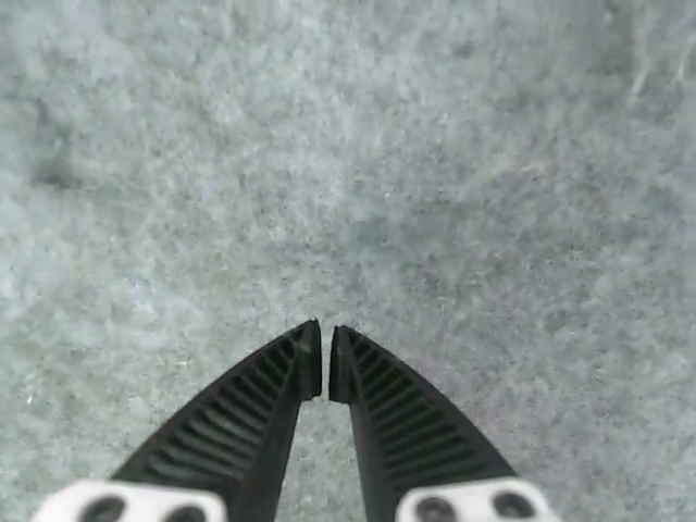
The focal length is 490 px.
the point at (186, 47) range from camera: 13.2 cm
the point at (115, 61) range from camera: 13.2 cm
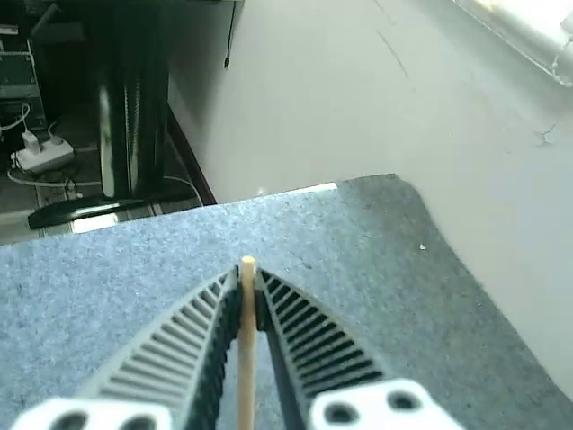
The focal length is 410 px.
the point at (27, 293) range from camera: 36.8 cm
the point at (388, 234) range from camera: 51.0 cm
